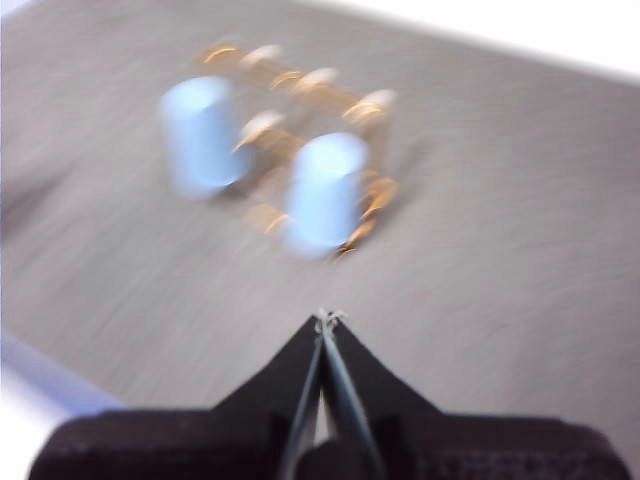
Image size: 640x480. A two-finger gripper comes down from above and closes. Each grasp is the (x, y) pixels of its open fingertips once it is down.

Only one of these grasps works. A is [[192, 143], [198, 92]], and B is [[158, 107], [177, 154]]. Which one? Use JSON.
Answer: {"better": "A", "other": "slips"}

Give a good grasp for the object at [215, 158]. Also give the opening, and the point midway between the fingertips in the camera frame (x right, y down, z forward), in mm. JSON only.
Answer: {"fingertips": [[173, 132], [230, 100]], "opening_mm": 75, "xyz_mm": [-136, -133, 491]}

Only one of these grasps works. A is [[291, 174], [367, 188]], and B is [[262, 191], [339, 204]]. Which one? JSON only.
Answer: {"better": "A", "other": "slips"}

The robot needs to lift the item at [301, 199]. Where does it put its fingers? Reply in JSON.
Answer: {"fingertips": [[289, 168], [370, 191]]}

